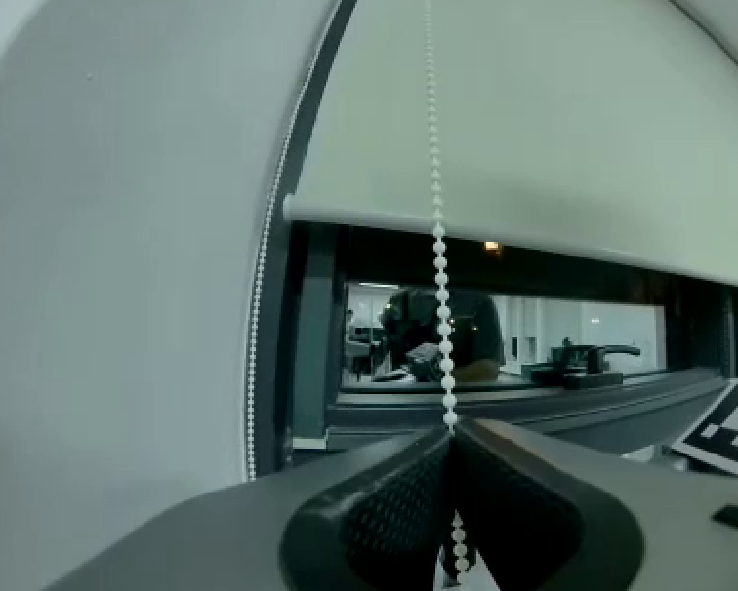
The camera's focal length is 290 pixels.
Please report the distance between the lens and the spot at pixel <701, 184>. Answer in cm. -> 27.3 centimetres.
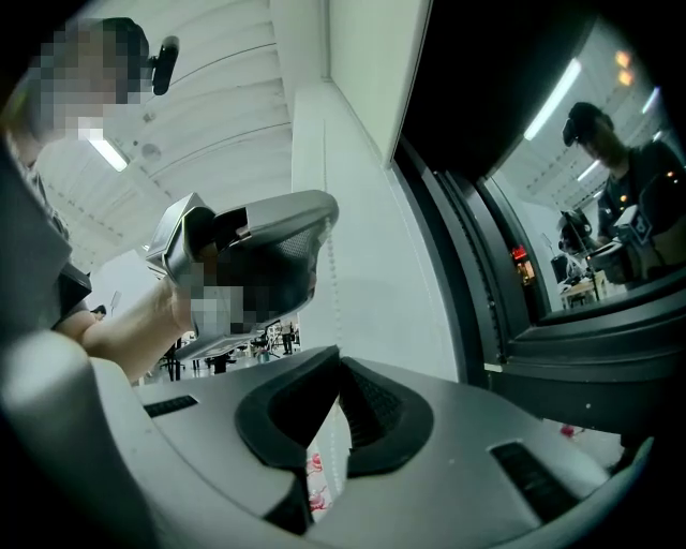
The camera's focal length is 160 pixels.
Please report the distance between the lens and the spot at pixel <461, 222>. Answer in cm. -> 21.7 centimetres.
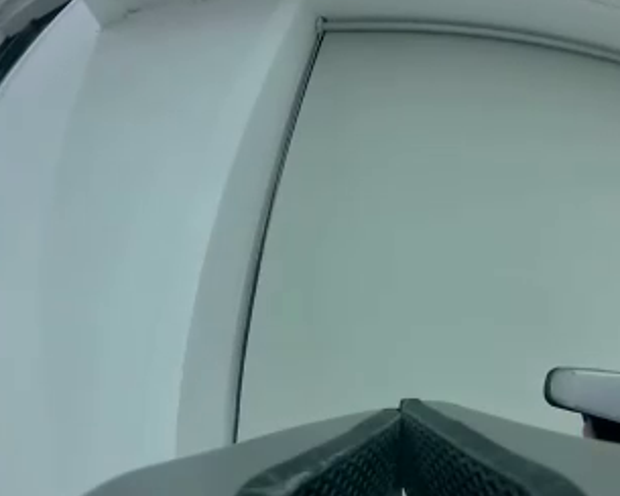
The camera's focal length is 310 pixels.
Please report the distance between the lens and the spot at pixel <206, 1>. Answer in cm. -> 117.0 centimetres.
